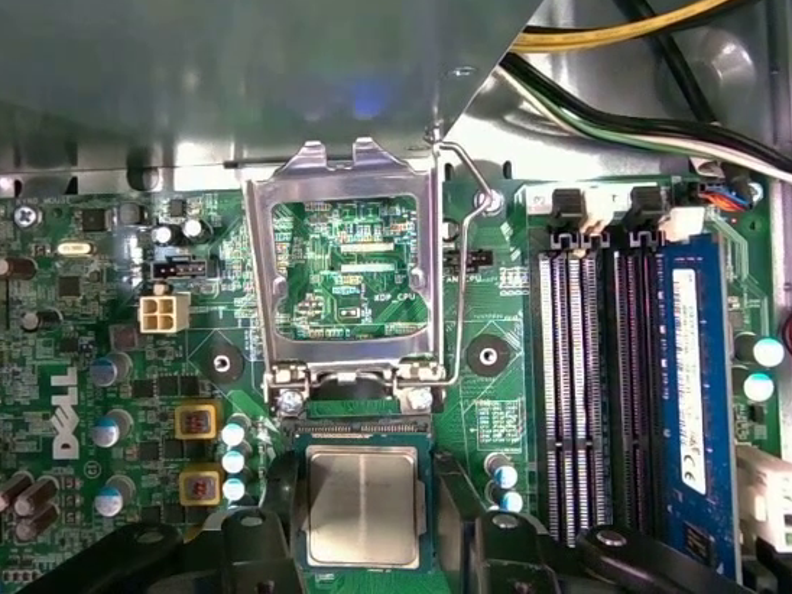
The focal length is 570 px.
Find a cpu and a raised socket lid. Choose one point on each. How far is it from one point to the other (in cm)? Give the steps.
Cpu: at (362, 505), depth ≈ 15.3 cm
Raised socket lid: at (340, 182), depth ≈ 14.0 cm
Difference in the image plane ≈ 8.5 cm
Depth difference = 15.3 − 14.0 = 1.3 cm
Distance = √(difference in the image plane² + depth difference²) = √(8.5² + 1.3²) = 8.6 cm
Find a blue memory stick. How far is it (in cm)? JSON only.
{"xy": [687, 393], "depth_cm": 13.9}
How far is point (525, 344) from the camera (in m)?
0.161
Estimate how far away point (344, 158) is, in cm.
14.3
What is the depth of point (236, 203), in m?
0.164
